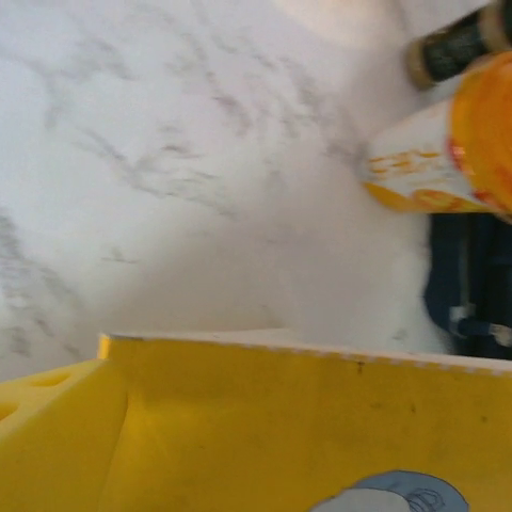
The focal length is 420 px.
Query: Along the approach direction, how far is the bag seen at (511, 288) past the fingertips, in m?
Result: 0.188 metres
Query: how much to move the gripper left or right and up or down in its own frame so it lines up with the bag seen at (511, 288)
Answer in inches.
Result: Right 5.5 inches and down 3.9 inches
